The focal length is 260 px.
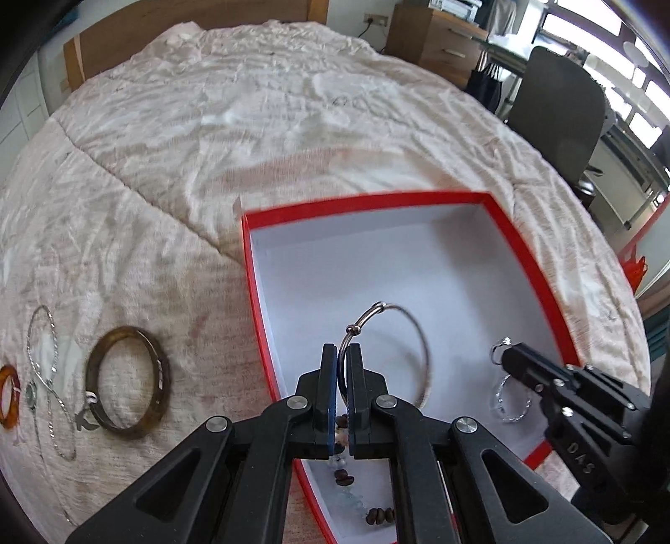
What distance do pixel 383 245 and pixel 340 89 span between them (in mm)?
366

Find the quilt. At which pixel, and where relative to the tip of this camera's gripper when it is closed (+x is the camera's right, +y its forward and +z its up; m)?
[251, 126], offset (-0.109, 0.132, 0.232)

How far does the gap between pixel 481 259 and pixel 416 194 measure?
8.4 cm

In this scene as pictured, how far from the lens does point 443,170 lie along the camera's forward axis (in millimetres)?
238

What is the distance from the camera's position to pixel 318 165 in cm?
22.1

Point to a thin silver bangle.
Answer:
(402, 335)

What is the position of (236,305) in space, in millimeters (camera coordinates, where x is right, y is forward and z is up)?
(-64, 151, -13)

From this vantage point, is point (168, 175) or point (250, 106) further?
point (250, 106)

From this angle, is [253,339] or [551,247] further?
[551,247]

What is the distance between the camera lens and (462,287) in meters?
0.185

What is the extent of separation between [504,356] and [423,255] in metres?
0.098

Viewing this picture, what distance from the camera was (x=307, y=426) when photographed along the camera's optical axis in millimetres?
68

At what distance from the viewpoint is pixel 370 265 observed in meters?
0.182

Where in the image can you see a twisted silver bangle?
(509, 398)

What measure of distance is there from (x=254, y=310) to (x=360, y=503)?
12.3 cm

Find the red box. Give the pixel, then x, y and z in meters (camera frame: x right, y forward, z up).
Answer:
[524, 251], at (0.154, 0.174, 0.028)

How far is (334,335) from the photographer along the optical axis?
154 mm

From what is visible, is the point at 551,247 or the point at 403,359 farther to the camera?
the point at 551,247

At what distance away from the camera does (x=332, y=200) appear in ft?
0.523

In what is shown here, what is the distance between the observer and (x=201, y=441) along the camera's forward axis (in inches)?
2.02

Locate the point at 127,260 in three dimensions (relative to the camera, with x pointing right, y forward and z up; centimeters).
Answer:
(-16.6, 15.0, 1.9)
